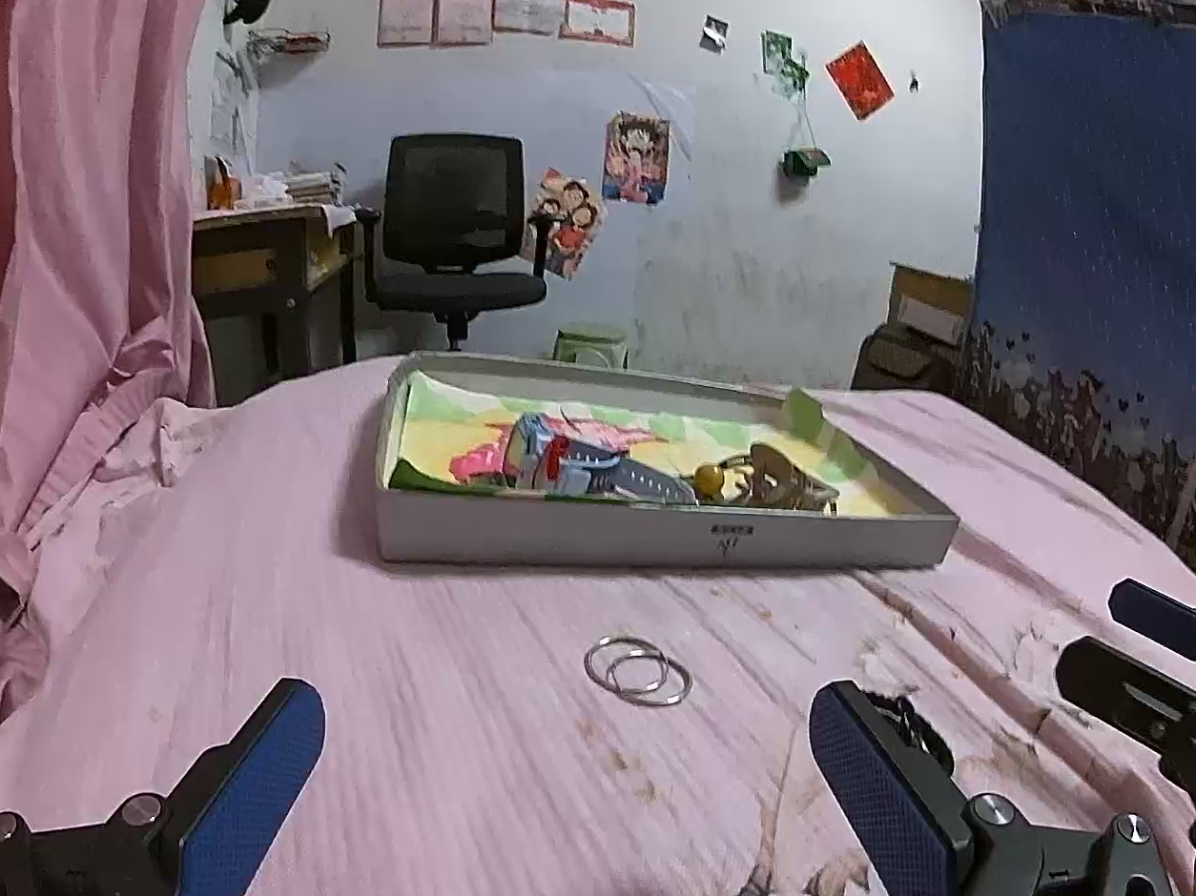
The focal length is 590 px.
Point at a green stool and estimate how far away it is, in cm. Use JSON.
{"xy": [589, 342], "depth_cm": 192.1}
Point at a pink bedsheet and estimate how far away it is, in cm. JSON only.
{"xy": [521, 880], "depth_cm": 11.9}
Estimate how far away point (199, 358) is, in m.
0.805
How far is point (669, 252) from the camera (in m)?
2.078
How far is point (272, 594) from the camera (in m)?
0.209
